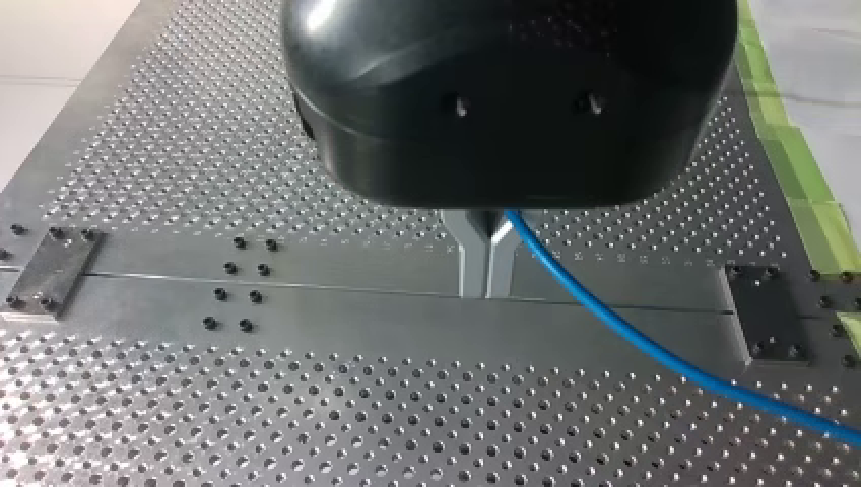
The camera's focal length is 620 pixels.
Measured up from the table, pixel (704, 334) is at 0.0 inches.
